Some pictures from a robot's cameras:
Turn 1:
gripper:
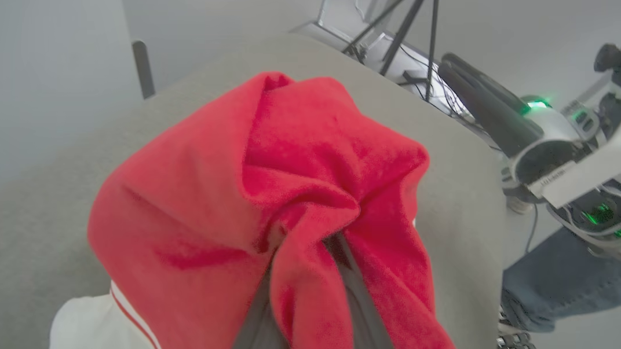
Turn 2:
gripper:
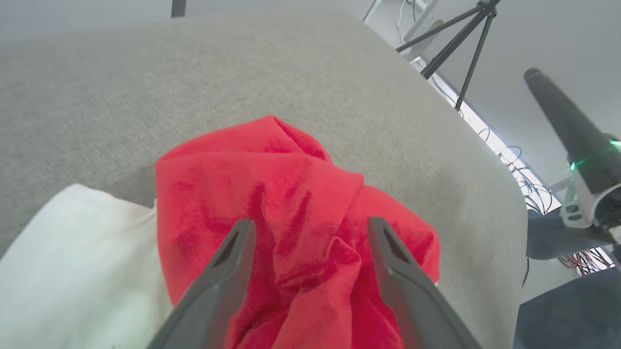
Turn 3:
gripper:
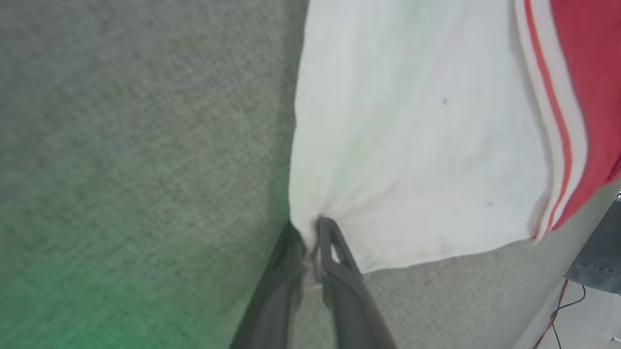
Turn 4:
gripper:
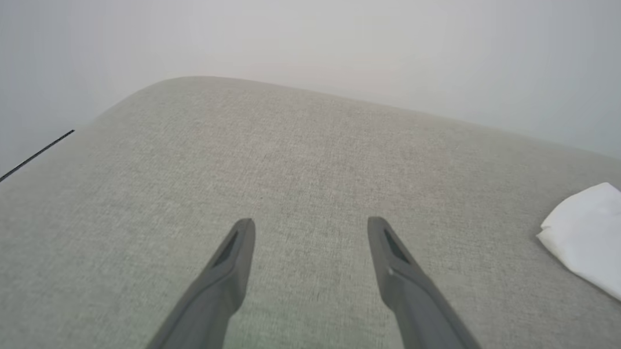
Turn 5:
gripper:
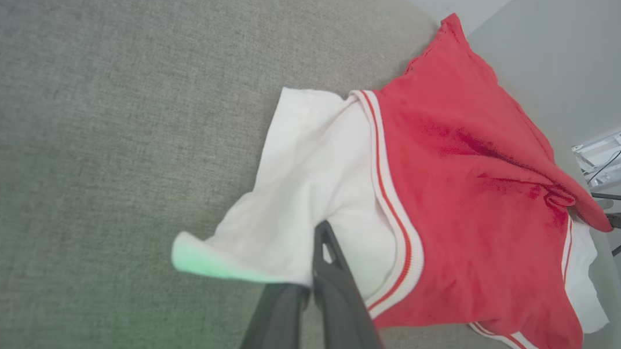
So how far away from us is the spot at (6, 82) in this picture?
About 4.2 inches

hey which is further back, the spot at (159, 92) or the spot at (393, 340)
The spot at (393, 340)

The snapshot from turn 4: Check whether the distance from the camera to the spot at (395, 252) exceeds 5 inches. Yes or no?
No

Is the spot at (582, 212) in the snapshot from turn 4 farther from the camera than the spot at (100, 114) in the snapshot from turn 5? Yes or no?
Yes

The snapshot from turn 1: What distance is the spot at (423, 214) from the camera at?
About 14.2 inches

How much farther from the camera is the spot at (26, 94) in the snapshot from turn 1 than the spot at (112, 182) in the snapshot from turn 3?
10.9 inches

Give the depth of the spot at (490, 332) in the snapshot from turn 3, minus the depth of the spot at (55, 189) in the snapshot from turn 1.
-3.4 inches

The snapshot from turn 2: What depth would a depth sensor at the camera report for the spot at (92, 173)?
About 6.7 inches

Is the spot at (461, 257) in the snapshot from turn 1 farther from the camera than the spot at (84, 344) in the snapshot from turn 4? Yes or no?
Yes

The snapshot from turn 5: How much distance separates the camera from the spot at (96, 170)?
About 4.4 inches

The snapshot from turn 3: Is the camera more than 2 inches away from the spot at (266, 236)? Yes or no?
Yes

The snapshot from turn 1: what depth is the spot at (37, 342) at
About 7.3 inches

